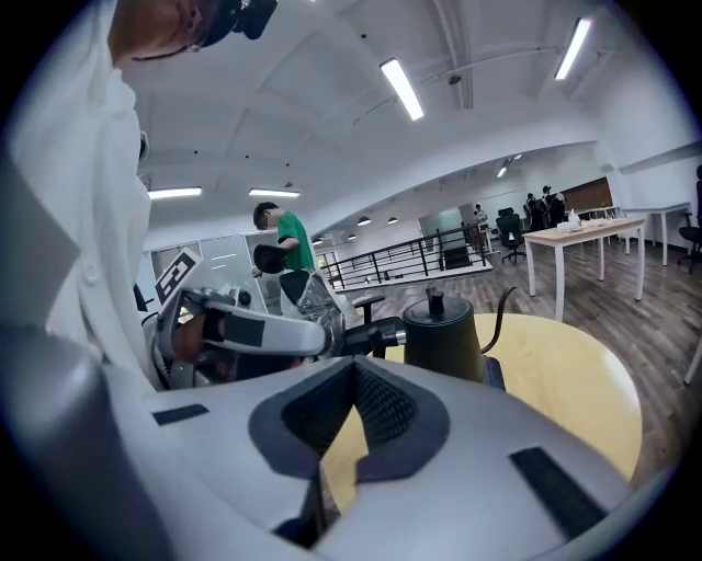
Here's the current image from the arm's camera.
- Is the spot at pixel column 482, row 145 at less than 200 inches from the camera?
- Yes.
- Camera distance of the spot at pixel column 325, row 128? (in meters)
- It's roughly 2.806 meters from the lens.
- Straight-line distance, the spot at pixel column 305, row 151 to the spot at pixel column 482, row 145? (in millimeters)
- It's about 3998 millimeters.
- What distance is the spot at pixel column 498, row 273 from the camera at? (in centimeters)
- The spot at pixel column 498, row 273 sits about 262.8 centimeters away.
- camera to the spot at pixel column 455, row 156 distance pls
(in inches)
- Close to 107.7 inches.
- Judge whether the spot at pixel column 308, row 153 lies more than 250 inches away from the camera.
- No.
